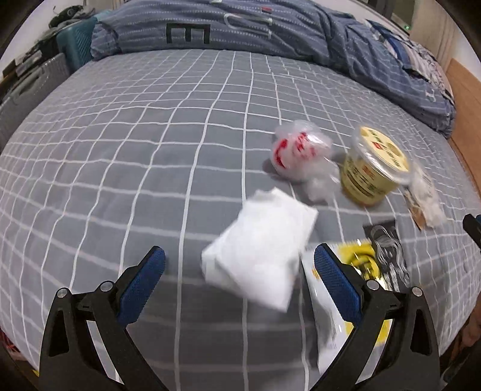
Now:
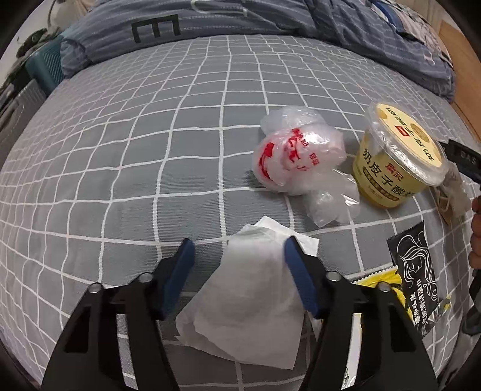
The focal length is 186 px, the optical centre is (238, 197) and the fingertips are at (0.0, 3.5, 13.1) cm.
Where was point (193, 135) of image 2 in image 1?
[223, 131]
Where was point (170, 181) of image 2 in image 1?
[205, 158]
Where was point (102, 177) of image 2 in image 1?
[143, 147]
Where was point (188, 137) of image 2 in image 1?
[219, 131]
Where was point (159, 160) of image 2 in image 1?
[195, 143]
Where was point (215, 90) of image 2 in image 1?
[241, 100]
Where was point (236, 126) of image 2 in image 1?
[256, 130]
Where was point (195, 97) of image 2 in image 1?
[224, 103]
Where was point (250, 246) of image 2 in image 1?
[264, 205]
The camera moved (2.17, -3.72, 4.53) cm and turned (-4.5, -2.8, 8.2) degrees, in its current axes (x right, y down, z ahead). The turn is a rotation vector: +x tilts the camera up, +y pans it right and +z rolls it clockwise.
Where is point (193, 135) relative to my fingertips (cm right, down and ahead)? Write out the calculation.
Match in image 1: (223, 131)
Lens distortion: small
With the camera's turn undone = (223, 131) rotated by (4.5, 2.8, -8.2) degrees = (221, 117)
Disparity in x = 221 − 193 = 28 px
Pixels from centre = 221 − 238 = -17 px
Depth = (focal length × move right − pixels from centre × move ahead) / disparity = (186 × 2.17 − (-17) × 4.53) / 28 = (403.62 − (-77.01)) / 28 = 480.63 / 28 = 17.2 cm
Right of the camera ≈ -4.4 cm
Down from the camera ≈ -6.1 cm
From the fingertips = (right, down, depth) − fingertips = (-4.4, -6.1, 17.2) − (0.0, 3.5, 13.1) = (-4.4, -9.6, 4.1) cm
Between the fingers? no
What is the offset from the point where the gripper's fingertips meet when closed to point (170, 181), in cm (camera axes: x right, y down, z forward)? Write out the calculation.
Match in image 1: (205, 158)
Lens distortion: small
With the camera's turn undone = (205, 158) rotated by (4.5, 2.8, -8.2) degrees = (207, 147)
Disparity in x = 207 − 170 = 37 px
Pixels from centre = 207 − 238 = -31 px
Depth = (focal length × move right − pixels from centre × move ahead) / disparity = (186 × 2.17 − (-31) × 4.53) / 37 = (403.62 − (-140.43)) / 37 = 544.05 / 37 = 14.7 cm
Right of the camera ≈ -5.7 cm
Down from the camera ≈ -1.4 cm
From the fingertips = (right, down, depth) − fingertips = (-5.7, -1.4, 14.7) − (0.0, 3.5, 13.1) = (-5.7, -4.9, 1.6) cm
Between the fingers? no
